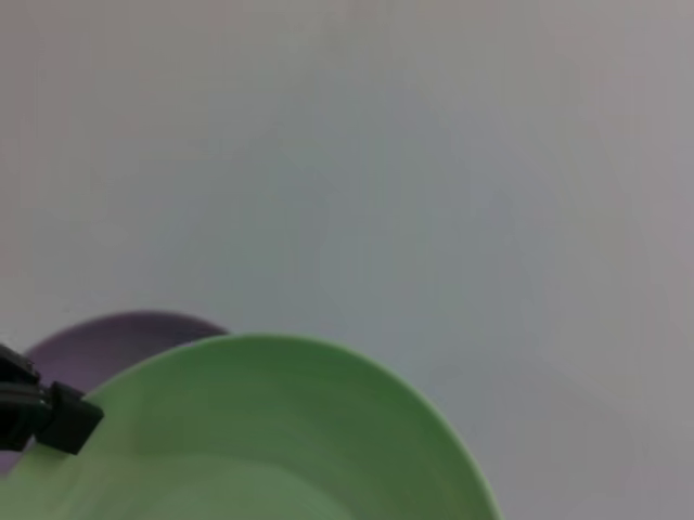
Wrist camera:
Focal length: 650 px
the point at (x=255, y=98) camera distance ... 672 millimetres.
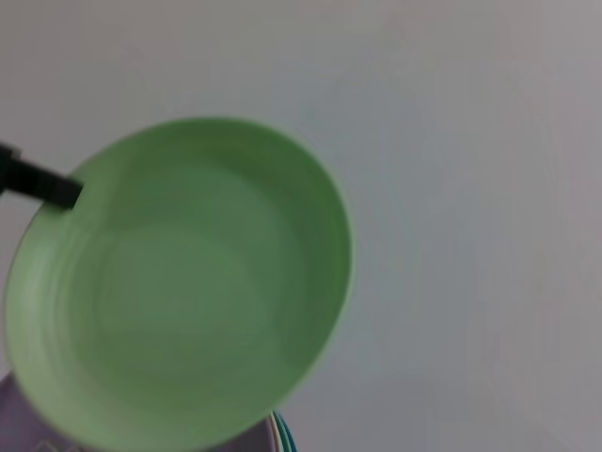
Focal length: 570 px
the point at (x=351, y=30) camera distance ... 748 millimetres.
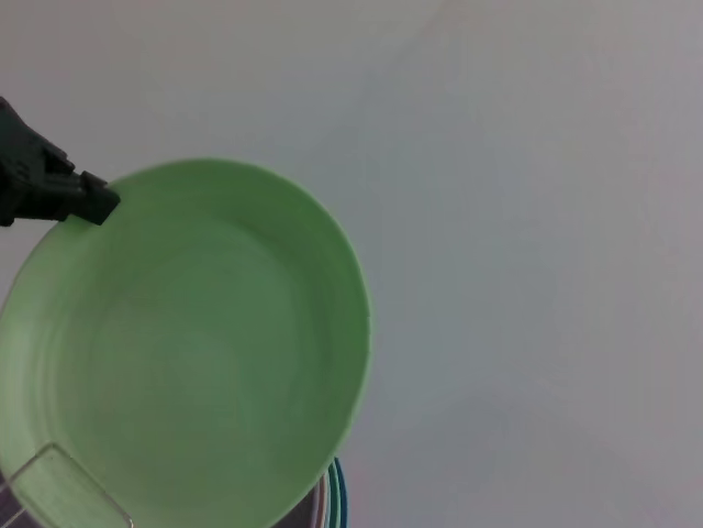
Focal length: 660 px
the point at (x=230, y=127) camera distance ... 711 millimetres.
